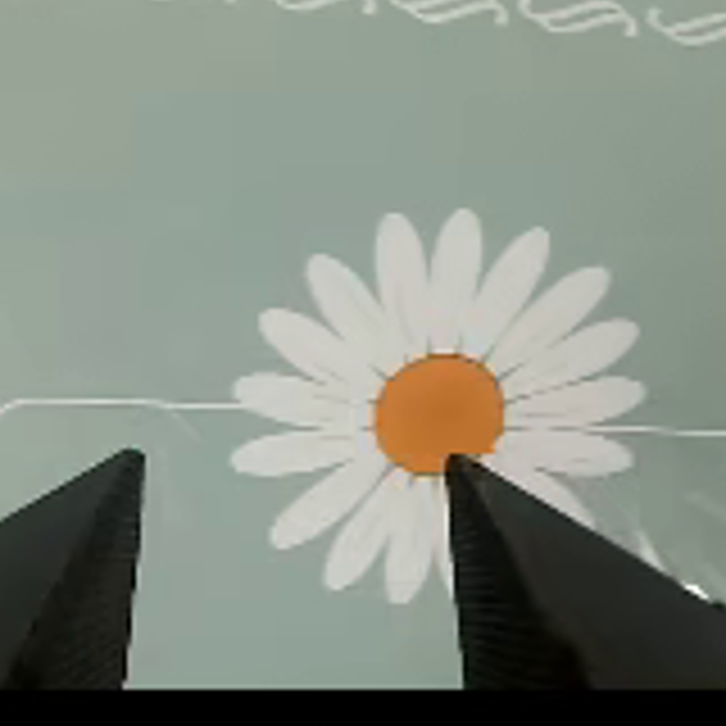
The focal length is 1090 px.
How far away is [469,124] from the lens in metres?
0.288

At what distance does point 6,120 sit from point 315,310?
0.311 feet

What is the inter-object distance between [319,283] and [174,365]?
0.150 ft

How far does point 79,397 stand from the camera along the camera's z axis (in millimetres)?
297

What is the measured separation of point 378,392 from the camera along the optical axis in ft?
1.017

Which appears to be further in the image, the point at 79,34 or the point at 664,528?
the point at 664,528

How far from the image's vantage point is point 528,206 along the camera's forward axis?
298mm

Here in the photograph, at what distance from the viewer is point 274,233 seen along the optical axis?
0.290 meters

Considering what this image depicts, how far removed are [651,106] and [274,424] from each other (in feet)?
0.441

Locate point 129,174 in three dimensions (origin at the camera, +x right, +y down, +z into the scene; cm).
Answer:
(-6.1, -4.9, 28.0)

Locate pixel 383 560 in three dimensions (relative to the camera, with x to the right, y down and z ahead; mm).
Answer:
(6, 59, 327)

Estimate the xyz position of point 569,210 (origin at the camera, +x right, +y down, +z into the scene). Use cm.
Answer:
(5.6, -4.2, 30.0)

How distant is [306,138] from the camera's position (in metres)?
0.283

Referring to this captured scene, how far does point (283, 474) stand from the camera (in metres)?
0.314

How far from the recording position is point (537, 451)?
32.3cm

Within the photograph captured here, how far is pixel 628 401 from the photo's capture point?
32.2 centimetres

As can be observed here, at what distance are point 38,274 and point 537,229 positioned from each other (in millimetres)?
135

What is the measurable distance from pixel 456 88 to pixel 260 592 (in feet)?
0.511

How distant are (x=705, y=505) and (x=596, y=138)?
120 millimetres
